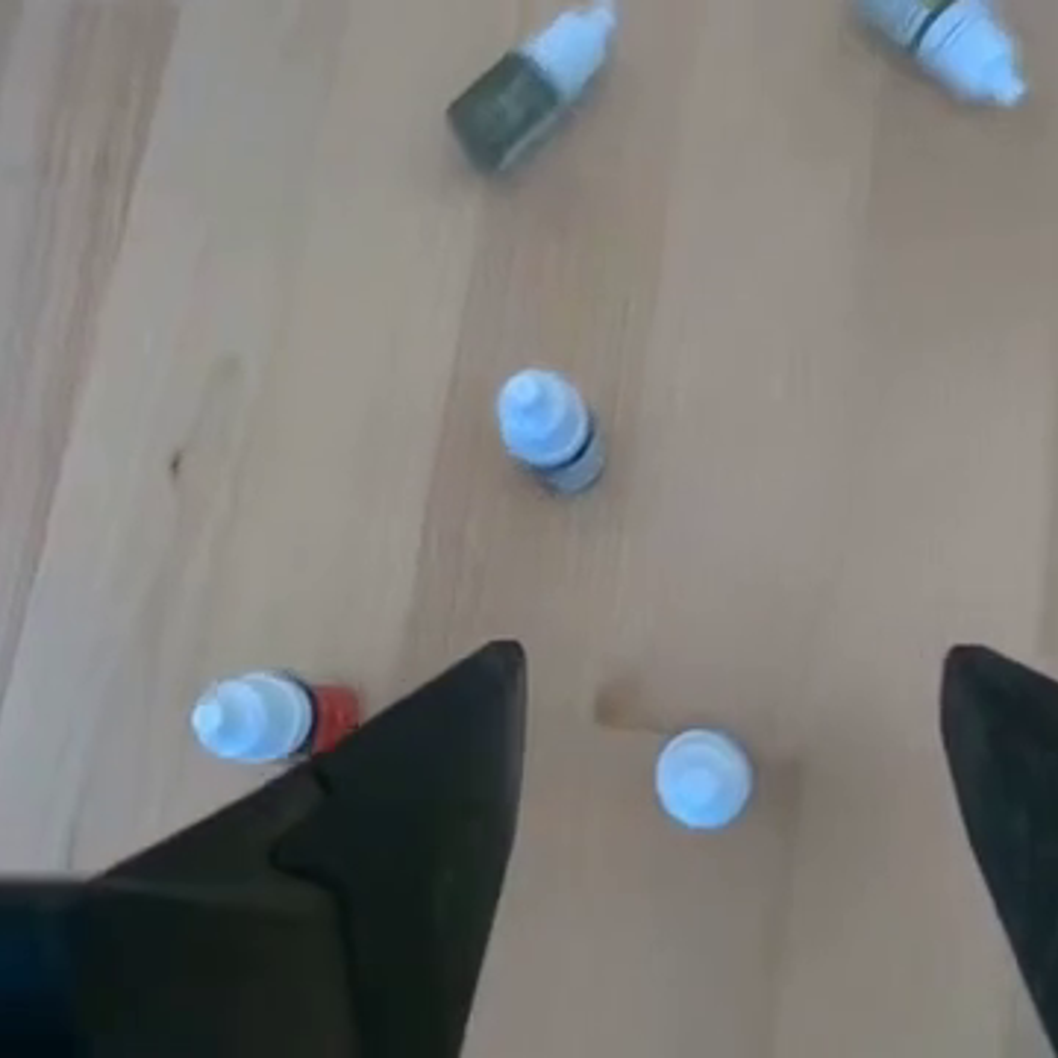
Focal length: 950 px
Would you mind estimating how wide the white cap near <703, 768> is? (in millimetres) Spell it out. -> eighteen millimetres
